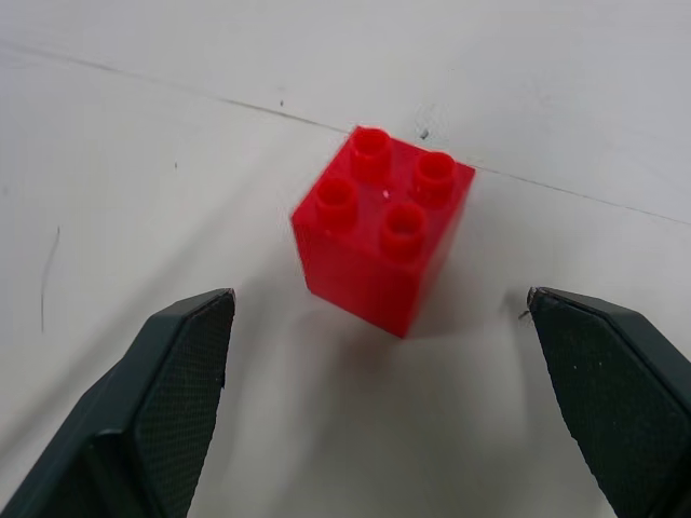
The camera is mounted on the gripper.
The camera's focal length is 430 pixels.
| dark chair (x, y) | not found |
| the surface at [243, 243] minus the red cube at [383, 228] depth | 4.1 cm |
| the surface at [566, 227] range from camera | 12.5 cm |
| the surface at [303, 260] vs the surface at [619, 336] depth delta | 3.1 cm |
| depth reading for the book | not in frame |
